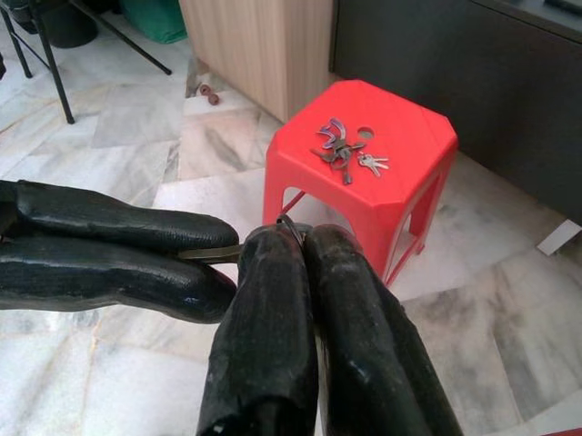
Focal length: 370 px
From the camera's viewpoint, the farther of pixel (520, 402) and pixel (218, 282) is pixel (520, 402).
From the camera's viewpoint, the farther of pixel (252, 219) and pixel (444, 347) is pixel (252, 219).
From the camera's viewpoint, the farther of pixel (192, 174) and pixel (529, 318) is pixel (192, 174).
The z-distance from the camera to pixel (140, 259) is 11.5cm.
